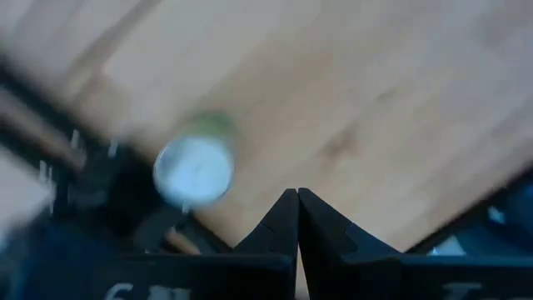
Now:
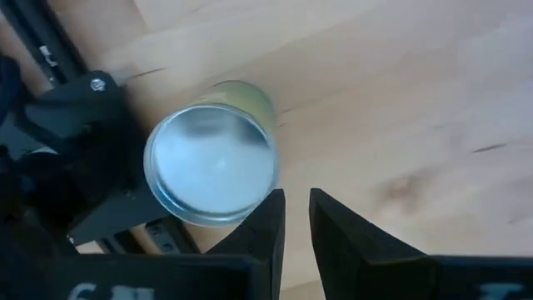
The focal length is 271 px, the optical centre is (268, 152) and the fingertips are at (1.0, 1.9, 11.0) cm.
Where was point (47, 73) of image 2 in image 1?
[80, 155]
